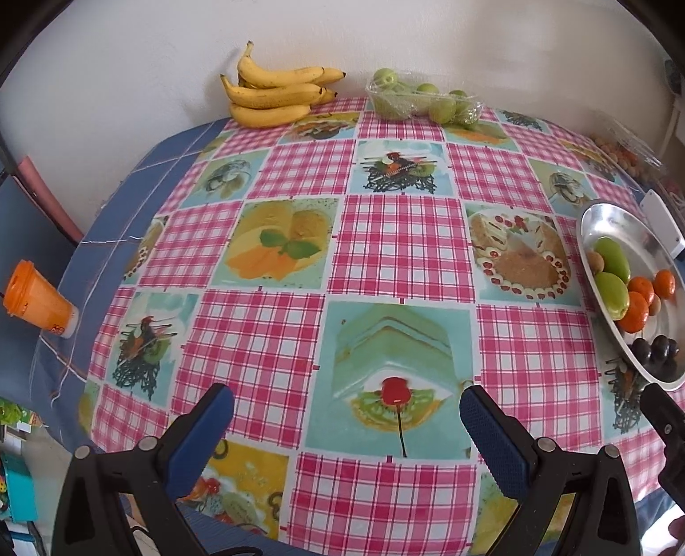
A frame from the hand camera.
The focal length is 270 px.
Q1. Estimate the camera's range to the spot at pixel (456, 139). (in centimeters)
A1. The distance from the camera to the spot at pixel (456, 139) is 33 cm.

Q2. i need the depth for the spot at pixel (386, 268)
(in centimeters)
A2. The spot at pixel (386, 268) is at a depth of 23 cm.

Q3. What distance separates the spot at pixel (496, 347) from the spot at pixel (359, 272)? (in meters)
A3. In the real scene, the spot at pixel (496, 347) and the spot at pixel (359, 272) are separated by 0.13 m, point to point.

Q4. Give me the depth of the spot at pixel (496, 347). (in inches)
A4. From the viewpoint of this photo, the spot at pixel (496, 347) is 7 in away.

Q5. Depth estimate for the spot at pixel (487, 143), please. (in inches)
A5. The distance from the camera to the spot at pixel (487, 143) is 13 in.

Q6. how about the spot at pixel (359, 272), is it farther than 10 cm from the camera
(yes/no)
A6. yes

